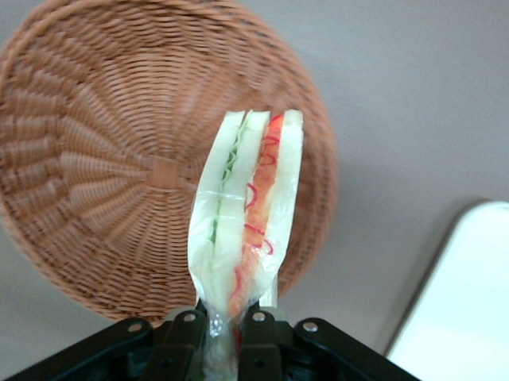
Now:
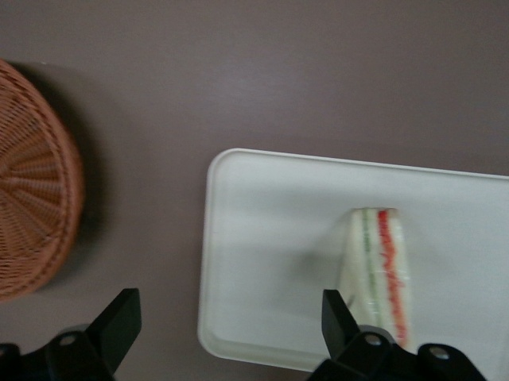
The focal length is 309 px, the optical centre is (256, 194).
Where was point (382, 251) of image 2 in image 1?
out of view
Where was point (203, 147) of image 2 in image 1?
[457, 190]
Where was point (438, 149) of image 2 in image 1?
out of view
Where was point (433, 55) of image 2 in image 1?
out of view
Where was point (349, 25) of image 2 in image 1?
out of view
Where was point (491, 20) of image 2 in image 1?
out of view
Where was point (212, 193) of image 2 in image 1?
[448, 243]
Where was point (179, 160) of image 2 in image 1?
[420, 199]
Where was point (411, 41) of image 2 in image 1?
out of view
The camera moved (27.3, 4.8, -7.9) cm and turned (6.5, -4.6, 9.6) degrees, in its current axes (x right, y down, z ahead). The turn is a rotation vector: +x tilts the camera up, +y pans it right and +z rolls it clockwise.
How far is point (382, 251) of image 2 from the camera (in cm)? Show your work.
Same point in image 1: out of view, so can't triangulate
Depth by eye ≈ 30.5 cm
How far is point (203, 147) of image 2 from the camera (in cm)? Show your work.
Same point in image 1: (457, 190)
Lens distortion: small
With the camera's turn undone = (457, 190) rotated by (-6.5, 4.6, -9.6) degrees = (493, 188)
Parallax in x = 493 - 203 = 290 px
Pixels from centre = 493 - 256 = 237 px
Depth = (focal length * move right - pixels from centre * move ahead) / parallax = (309 * 27.3 - 237 * (-7.9)) / 290 = (8435.7 - (-1872.3)) / 290 = 10308 / 290 = 35.5 cm
